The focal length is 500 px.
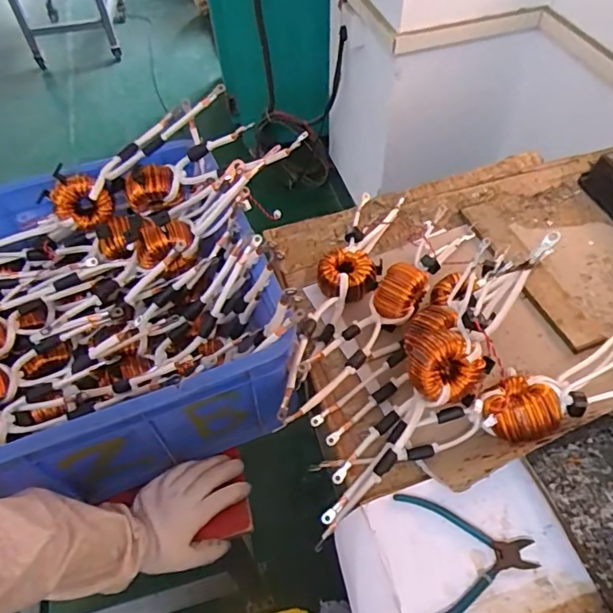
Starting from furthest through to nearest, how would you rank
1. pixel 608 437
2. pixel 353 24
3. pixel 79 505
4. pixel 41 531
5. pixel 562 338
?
pixel 353 24 > pixel 562 338 > pixel 608 437 > pixel 79 505 > pixel 41 531

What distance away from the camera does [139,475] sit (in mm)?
628

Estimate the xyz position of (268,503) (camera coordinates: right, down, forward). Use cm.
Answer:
(-9.7, 51.0, 128.5)

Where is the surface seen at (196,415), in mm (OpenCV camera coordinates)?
(-132, 130, 594)

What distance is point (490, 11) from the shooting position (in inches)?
44.62

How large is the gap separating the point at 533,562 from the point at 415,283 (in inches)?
13.27

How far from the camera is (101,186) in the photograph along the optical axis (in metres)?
0.715

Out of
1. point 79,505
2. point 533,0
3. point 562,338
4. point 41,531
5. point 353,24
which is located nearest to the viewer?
point 41,531

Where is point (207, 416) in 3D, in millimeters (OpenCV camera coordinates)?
(-120, 134, 604)

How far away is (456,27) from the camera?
1148mm

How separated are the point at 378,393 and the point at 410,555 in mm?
195

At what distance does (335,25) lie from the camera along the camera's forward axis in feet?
4.495

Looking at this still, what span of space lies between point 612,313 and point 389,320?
1.053 feet

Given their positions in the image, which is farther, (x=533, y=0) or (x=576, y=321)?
(x=533, y=0)

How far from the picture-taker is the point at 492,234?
78.2cm

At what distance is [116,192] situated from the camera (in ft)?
2.423

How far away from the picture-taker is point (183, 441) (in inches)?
24.77

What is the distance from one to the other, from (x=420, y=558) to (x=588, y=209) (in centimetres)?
63.4

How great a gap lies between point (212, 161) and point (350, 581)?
56.5 cm

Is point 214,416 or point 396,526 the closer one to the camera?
point 396,526

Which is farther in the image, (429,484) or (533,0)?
(533,0)

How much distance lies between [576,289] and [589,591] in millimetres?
406

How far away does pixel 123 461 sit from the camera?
0.599 metres
